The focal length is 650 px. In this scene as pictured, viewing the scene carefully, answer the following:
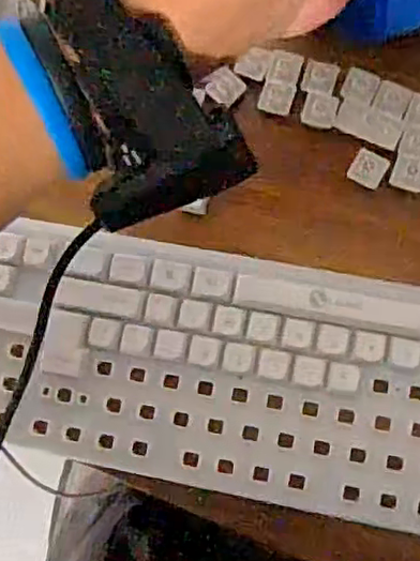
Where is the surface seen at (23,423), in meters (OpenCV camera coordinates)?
(-0.104, 0.080, 0.351)

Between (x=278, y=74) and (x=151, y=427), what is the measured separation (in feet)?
0.691

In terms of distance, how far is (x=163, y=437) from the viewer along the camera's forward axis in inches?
13.69

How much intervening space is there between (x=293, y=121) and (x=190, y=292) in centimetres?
11.4

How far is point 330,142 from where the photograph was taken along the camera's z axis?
382mm

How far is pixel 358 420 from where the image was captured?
34.2 centimetres

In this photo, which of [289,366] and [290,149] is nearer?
[289,366]

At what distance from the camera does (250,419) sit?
13.61 inches

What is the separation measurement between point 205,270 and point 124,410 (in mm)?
89

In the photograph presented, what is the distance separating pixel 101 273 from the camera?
36.6cm

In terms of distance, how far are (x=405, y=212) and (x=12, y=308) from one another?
8.91 inches

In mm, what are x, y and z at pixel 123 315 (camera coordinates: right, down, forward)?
(-48, 21, 363)

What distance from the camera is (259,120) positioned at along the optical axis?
15.28 inches

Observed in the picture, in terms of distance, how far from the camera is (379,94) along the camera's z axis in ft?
1.251

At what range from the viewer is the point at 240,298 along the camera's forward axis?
35.8 cm

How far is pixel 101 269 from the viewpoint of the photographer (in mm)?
367

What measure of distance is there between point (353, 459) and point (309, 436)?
0.084 ft

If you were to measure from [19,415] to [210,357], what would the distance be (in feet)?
0.362

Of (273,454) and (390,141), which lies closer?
(273,454)

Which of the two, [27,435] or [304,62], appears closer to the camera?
[27,435]

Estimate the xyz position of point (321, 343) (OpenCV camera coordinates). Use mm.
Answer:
(60, 35, 352)
